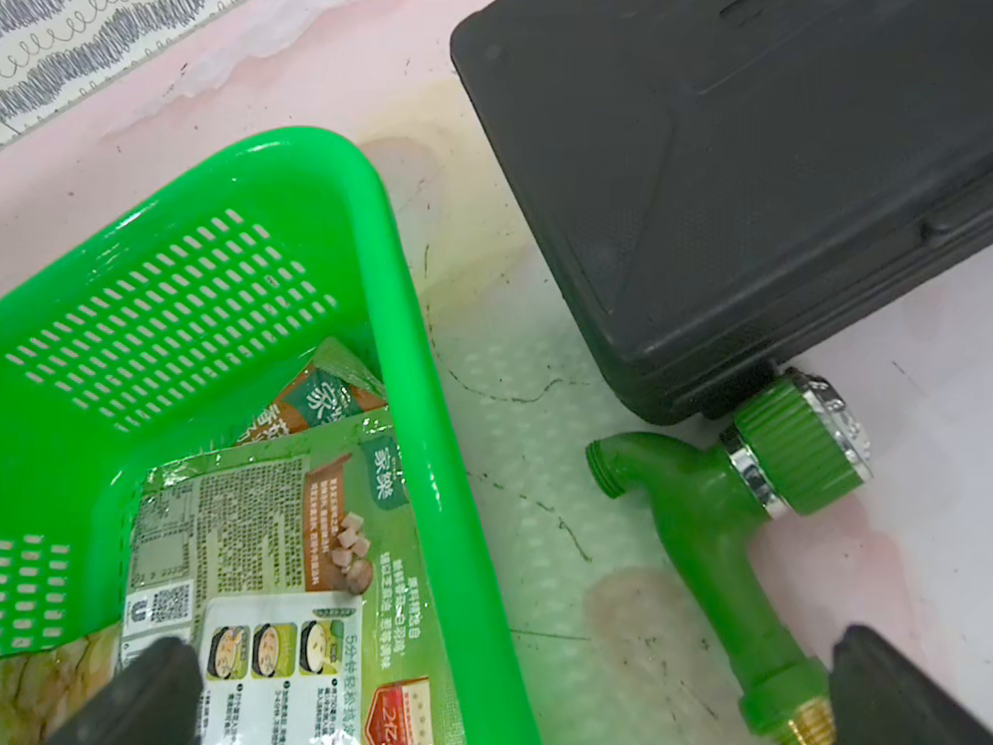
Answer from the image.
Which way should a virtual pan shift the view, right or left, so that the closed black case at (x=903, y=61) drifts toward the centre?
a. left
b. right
b
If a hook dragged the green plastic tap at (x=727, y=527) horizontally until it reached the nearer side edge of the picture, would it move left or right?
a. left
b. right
b
